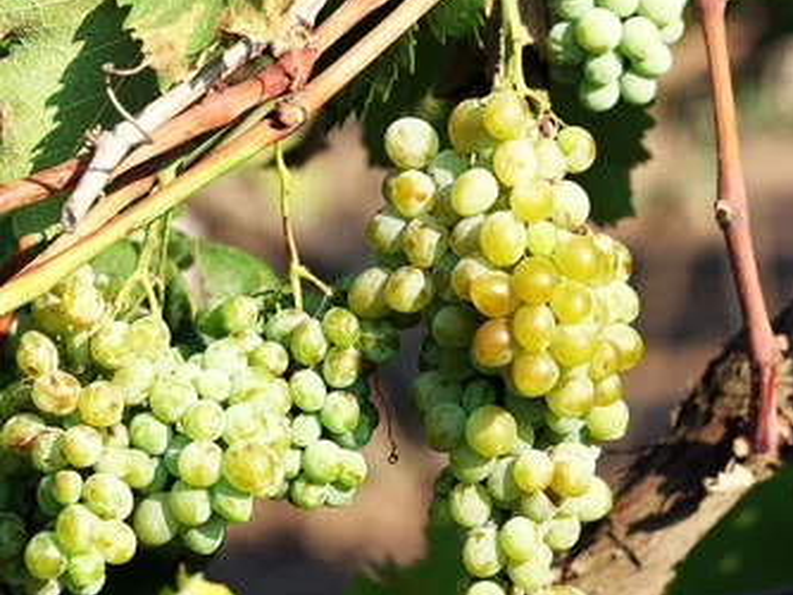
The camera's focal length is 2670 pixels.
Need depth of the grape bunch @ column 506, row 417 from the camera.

about 81.1 cm

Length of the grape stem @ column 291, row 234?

about 5.2 cm

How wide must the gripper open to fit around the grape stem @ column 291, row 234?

about 0.3 cm

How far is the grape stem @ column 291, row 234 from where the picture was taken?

about 82.0 cm

